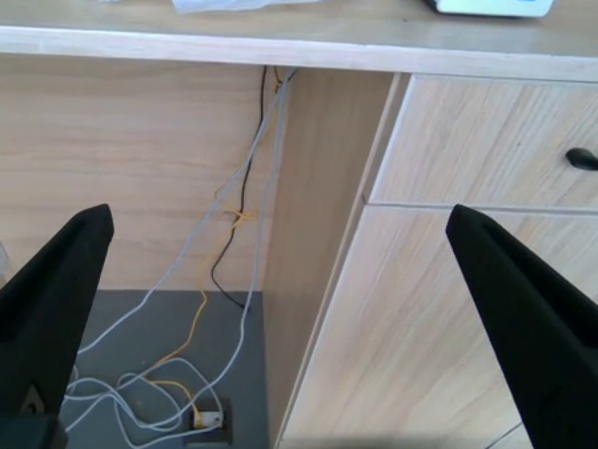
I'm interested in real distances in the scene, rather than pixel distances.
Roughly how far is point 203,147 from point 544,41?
2.387 feet

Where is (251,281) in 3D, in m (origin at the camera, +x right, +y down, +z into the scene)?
(-0.141, 0.173, 1.304)

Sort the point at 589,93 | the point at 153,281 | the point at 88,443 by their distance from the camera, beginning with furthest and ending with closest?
the point at 153,281 → the point at 88,443 → the point at 589,93

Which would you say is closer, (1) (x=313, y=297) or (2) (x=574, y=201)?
(2) (x=574, y=201)

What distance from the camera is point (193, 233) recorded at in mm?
1152

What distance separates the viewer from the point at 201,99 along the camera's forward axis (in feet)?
2.92

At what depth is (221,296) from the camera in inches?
51.31

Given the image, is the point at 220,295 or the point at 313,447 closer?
the point at 313,447

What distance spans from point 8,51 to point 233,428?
3.347 feet

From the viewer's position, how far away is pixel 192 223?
3.694 feet

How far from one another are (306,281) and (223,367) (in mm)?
641

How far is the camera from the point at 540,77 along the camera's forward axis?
34.6cm

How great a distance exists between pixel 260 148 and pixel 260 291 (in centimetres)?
51.4

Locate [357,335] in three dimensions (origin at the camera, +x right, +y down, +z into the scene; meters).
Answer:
(0.077, 0.147, 0.592)

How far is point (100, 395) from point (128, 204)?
49.3cm

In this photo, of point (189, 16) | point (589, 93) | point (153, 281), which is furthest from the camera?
point (153, 281)

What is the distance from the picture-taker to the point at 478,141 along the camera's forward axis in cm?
38.4

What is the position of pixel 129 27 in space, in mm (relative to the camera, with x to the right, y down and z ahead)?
(-112, -131, 288)

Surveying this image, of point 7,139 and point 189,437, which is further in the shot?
point 189,437

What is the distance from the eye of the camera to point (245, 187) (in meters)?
1.05

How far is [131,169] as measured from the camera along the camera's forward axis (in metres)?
0.99

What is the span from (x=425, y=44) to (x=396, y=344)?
414 millimetres

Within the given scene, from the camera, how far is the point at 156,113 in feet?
2.96
